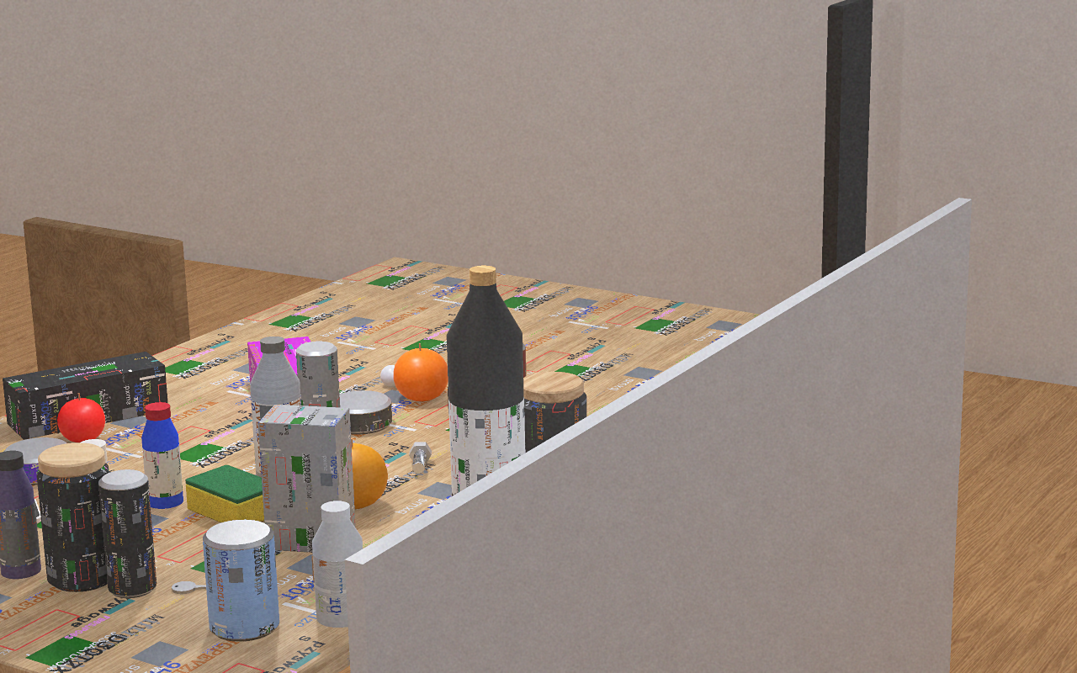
Of the two, the jar at x=72, y=516 and the surface at x=336, y=120, the farther is the surface at x=336, y=120.
The sponge at x=225, y=495 sits 2.42 meters from the camera.
The bottle at x=331, y=562 lies at roughly 2.14 meters from the camera.
In camera coordinates, the surface at x=4, y=640 has a depth of 2.15 meters.
